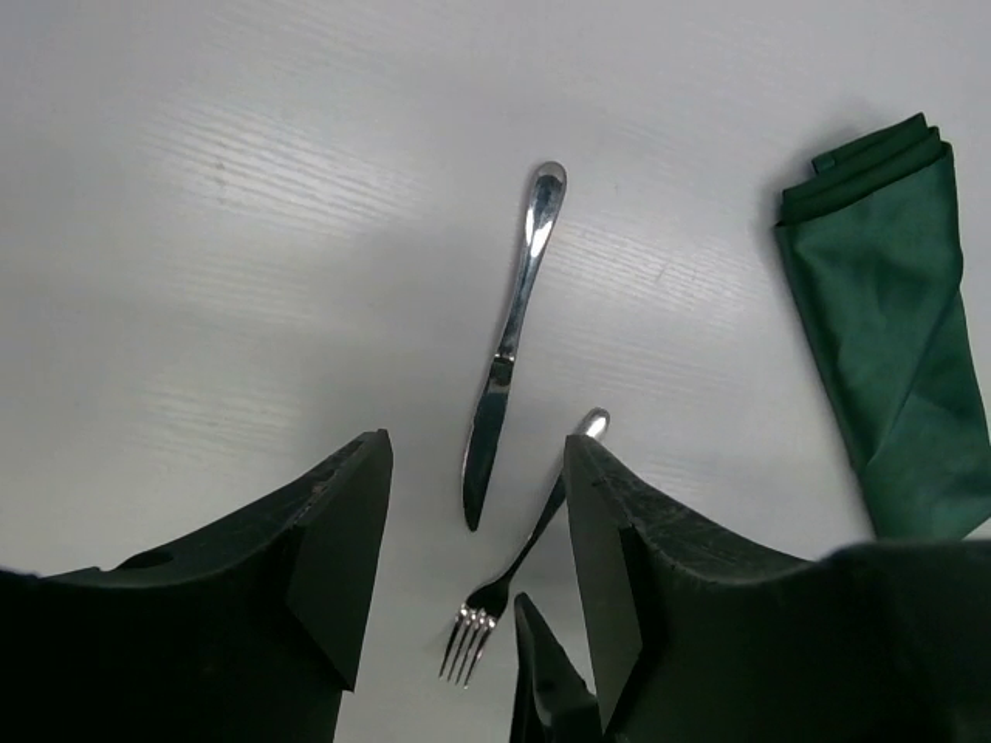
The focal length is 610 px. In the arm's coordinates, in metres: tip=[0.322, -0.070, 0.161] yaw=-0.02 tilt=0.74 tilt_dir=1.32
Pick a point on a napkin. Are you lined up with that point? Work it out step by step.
Napkin: at (869, 236)
Where the gripper would land if lowered vertically: (425, 360)
Gap right in the image: about 0.223 m
Gap up in the image: about 0.059 m
Image right, in the arm's axes = (cos(yaw), sin(yaw)) = (cos(-0.02), sin(-0.02)) = (1.000, -0.020)
Image up, in the arm's axes = (-sin(yaw), cos(yaw)) = (0.020, 1.000)
Move = gap right * image right + gap up * image up = 0.223 * (1.000, -0.020) + 0.059 * (0.020, 1.000) = (0.224, 0.055) m
New position = tip + move = (0.322, -0.070) + (0.224, 0.055) = (0.546, -0.015) m
Distance to move = sqrt(0.224^2 + 0.055^2) = 0.231 m
Lined up (within 0.02 m)? 0.231 >= 0.02, so no
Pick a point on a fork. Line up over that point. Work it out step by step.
Fork: at (476, 619)
Where the gripper would land if lowered vertically: (425, 360)
Gap right in the image: about 0.024 m
Gap up in the image: about -0.146 m
Image right, in the arm's axes = (cos(yaw), sin(yaw)) = (cos(-0.02), sin(-0.02)) = (1.000, -0.020)
Image up, in the arm's axes = (-sin(yaw), cos(yaw)) = (0.020, 1.000)
Move = gap right * image right + gap up * image up = 0.024 * (1.000, -0.020) + (-0.146) * (0.020, 1.000) = (0.021, -0.146) m
New position = tip + move = (0.322, -0.070) + (0.021, -0.146) = (0.343, -0.216) m
Distance to move = sqrt(0.021^2 + (-0.146)^2) = 0.148 m
Lined up before moving (within 0.02 m)? 0.148 >= 0.02, so no
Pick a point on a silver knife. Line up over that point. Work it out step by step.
Silver knife: at (548, 186)
Where the gripper would land if lowered vertically: (425, 360)
Gap right in the image: about 0.060 m
Gap up in the image: about 0.082 m
Image right, in the arm's axes = (cos(yaw), sin(yaw)) = (cos(-0.02), sin(-0.02)) = (1.000, -0.020)
Image up, in the arm's axes = (-sin(yaw), cos(yaw)) = (0.020, 1.000)
Move = gap right * image right + gap up * image up = 0.060 * (1.000, -0.020) + 0.082 * (0.020, 1.000) = (0.062, 0.081) m
New position = tip + move = (0.322, -0.070) + (0.062, 0.081) = (0.384, 0.011) m
Distance to move = sqrt(0.062^2 + 0.081^2) = 0.102 m
Lined up before moving (within 0.02 m)? 0.102 >= 0.02, so no
